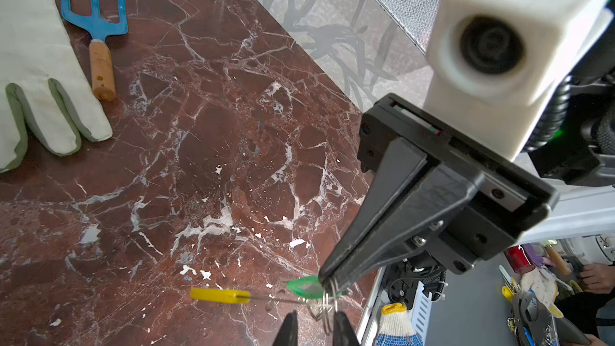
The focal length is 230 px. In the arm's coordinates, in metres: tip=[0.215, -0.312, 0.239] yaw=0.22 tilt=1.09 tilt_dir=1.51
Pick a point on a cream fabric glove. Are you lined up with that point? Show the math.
Cream fabric glove: at (52, 111)
Going straight down, the gripper lands at: (219, 340)
Offset right in the image ≈ -0.226 m
Offset up in the image ≈ 0.206 m
Image right, in the arm's axes = (cos(yaw), sin(yaw)) = (cos(0.22), sin(0.22)) = (0.976, 0.218)
Image up, in the arm's axes = (-sin(yaw), cos(yaw)) = (-0.218, 0.976)
Move = offset right × image right + offset up × image up = -0.226 × (0.976, 0.218) + 0.206 × (-0.218, 0.976) = (-0.265, 0.152) m
Target = tip + move = (0.215, -0.312) + (-0.265, 0.152) = (-0.050, -0.160) m
Length of the move = √((-0.265)² + 0.152²) = 0.305 m
Lined up (within 0.02 m)? 0.305 ≥ 0.02, so no
